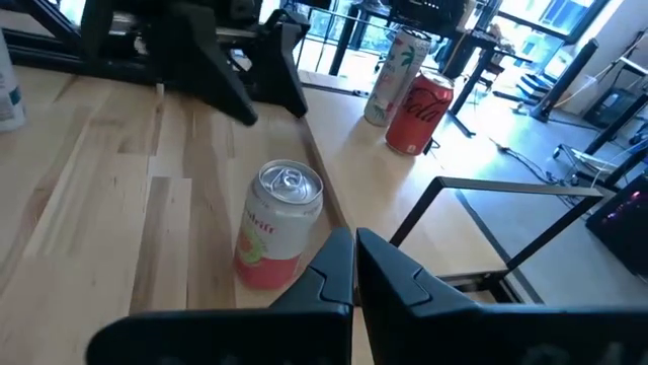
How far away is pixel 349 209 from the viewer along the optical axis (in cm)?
39.0

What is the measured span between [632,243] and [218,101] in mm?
2924

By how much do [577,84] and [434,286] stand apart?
5706 mm

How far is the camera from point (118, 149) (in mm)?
407

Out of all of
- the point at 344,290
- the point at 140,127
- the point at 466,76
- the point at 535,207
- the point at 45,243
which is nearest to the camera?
the point at 344,290

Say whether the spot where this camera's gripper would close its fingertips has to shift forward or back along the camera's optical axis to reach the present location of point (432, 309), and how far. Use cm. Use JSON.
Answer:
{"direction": "back", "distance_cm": 5.2}

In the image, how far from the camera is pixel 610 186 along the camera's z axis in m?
2.769

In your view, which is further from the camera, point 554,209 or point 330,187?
point 554,209

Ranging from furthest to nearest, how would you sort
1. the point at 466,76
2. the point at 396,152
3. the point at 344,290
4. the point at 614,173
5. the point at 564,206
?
the point at 466,76, the point at 614,173, the point at 564,206, the point at 396,152, the point at 344,290

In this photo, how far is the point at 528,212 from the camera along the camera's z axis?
7.341 feet

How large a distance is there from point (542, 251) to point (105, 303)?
230.8 centimetres

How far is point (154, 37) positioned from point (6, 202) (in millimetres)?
253

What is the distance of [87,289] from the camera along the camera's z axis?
0.275 meters

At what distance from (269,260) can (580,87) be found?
5.635 m

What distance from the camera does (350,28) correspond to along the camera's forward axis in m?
2.428

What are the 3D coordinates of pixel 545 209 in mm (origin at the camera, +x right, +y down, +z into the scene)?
(1554, 185, 2369)

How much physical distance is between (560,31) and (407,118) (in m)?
5.103

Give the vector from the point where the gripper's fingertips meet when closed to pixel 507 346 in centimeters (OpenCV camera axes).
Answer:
(0.9, -0.1, -7.3)

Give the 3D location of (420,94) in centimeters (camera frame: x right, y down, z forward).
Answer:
(12.7, -12.6, 46.4)

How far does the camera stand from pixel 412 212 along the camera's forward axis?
0.842 ft

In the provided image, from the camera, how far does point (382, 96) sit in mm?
540

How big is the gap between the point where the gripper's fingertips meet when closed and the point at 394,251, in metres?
0.027

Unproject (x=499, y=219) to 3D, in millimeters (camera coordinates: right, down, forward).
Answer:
(1052, 222, 2043)

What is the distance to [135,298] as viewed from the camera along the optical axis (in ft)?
0.927

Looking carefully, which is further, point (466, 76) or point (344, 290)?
point (466, 76)

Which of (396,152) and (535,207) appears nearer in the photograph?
(396,152)

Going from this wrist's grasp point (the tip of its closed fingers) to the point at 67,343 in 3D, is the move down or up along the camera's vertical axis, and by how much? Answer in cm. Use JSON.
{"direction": "down", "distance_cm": 10.1}
